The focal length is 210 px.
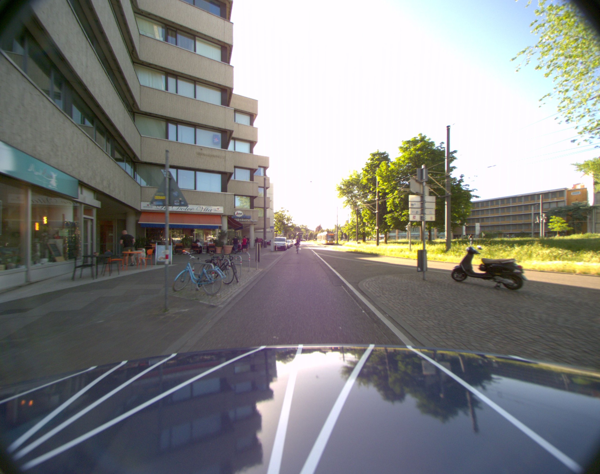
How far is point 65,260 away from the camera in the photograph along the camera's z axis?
25.1 feet

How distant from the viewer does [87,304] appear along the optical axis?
16.8 feet

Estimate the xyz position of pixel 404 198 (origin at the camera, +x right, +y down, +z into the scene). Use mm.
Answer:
(11301, -4524, 23059)

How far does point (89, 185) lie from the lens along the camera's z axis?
8.75 meters

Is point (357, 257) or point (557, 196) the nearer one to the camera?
point (357, 257)

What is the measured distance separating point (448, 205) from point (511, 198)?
3286 inches

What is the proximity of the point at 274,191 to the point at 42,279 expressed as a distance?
51303mm

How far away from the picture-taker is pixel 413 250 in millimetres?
22282

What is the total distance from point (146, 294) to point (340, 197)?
39444mm

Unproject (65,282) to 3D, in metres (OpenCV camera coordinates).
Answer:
(-7.74, 1.42, 6.91)

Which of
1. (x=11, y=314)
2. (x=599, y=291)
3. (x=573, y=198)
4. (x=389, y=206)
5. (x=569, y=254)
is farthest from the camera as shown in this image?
(x=573, y=198)

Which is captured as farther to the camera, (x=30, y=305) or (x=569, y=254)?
(x=569, y=254)

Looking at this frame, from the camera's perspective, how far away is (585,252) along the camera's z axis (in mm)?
13051

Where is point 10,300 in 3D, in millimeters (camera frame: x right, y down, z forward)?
(-7101, 1486, 5141)

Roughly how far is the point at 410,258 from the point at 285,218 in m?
64.4

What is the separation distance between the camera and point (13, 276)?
5.51 meters

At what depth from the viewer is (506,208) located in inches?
2970

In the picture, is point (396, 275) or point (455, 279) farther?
point (396, 275)

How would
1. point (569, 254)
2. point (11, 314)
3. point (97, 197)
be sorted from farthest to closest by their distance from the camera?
point (569, 254)
point (97, 197)
point (11, 314)

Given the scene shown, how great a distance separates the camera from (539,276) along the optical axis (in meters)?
9.23

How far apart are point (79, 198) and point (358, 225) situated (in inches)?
1575

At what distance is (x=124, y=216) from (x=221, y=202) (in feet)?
24.3

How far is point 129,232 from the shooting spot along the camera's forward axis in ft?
53.5
